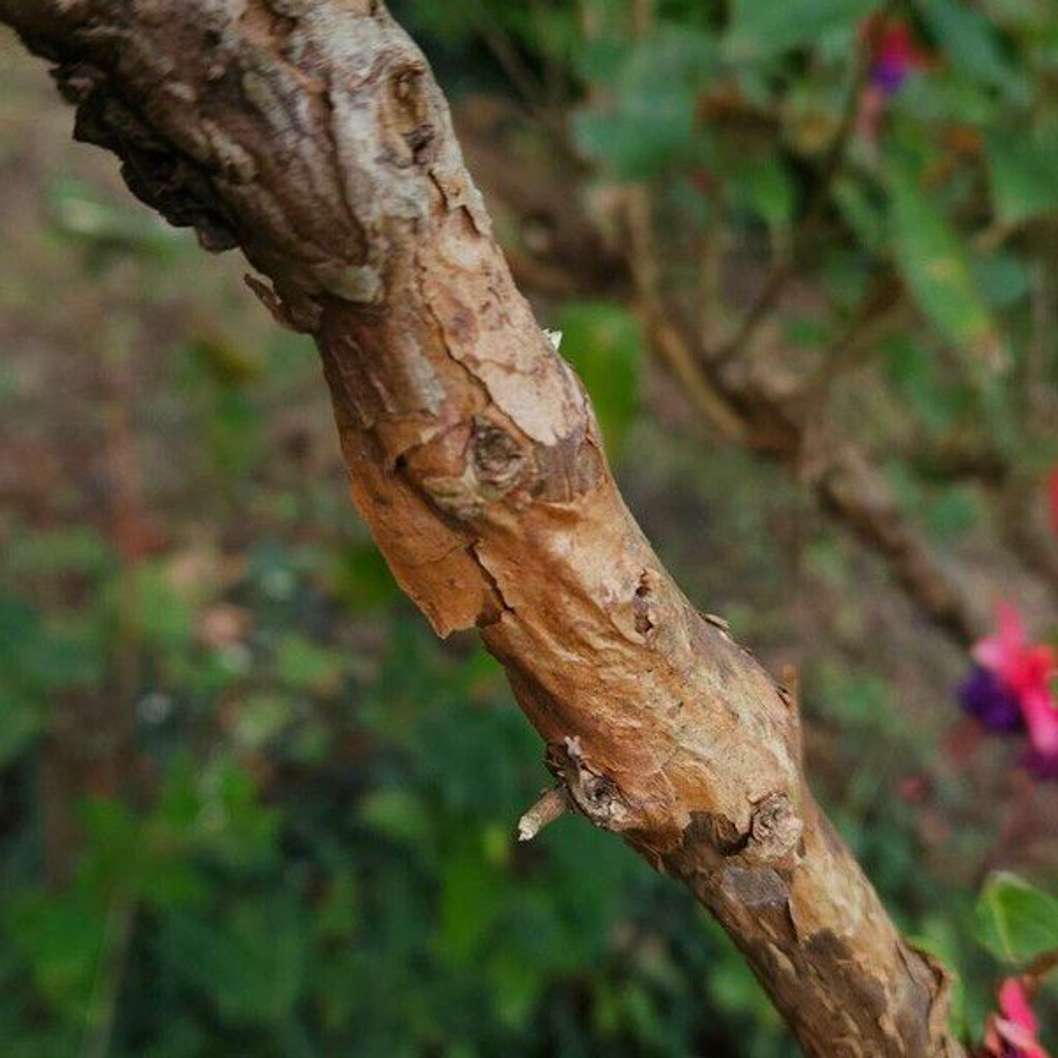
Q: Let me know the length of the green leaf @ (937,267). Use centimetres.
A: 4.5 cm.
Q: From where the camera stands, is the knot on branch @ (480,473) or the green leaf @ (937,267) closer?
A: The knot on branch.
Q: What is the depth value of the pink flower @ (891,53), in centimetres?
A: 46.4 cm.
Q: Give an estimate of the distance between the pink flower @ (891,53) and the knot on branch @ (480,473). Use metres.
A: 0.276 m.
